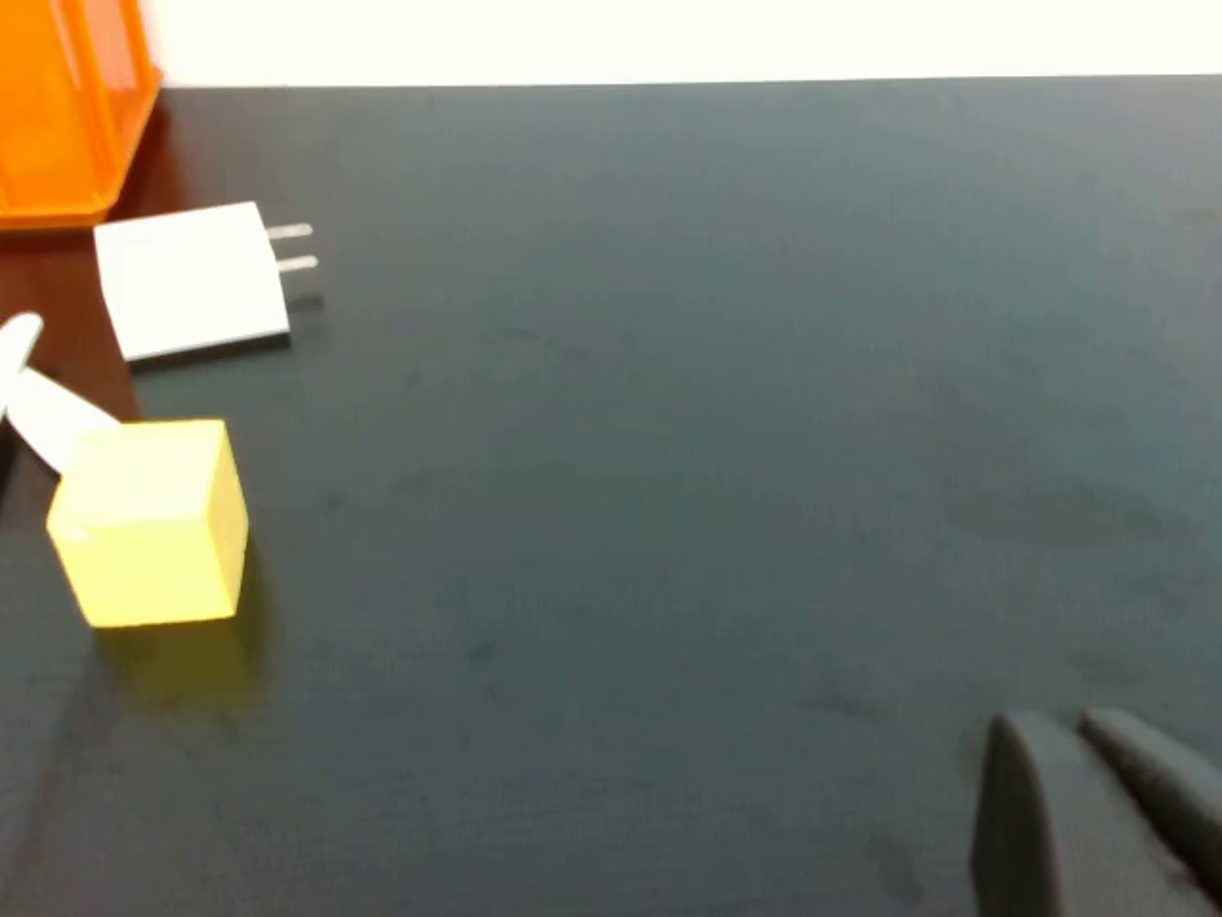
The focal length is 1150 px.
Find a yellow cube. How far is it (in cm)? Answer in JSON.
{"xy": [146, 520], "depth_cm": 26.7}
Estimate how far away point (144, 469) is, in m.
0.276
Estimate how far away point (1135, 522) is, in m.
0.326
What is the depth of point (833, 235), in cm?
44.1
